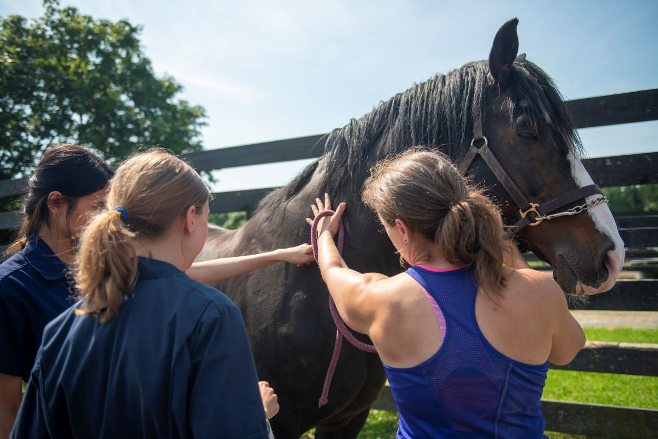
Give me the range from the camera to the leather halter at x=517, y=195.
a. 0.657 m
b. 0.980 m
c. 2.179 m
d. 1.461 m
d

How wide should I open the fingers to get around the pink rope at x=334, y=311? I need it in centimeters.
2.0 cm

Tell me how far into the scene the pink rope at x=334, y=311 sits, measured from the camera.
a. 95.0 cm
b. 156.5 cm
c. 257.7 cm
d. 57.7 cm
b

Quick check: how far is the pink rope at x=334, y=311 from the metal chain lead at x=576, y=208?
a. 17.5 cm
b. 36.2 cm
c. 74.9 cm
c

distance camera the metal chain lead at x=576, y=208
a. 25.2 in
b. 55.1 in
b

